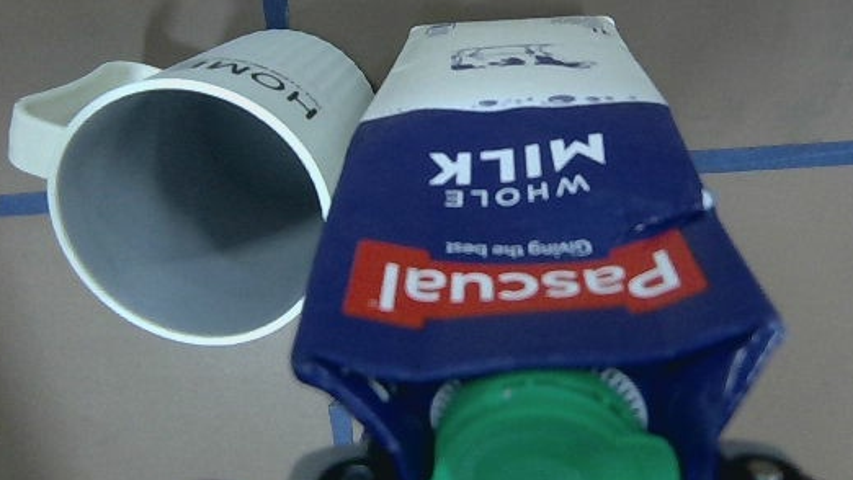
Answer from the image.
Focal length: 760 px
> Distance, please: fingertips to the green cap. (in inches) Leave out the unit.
2
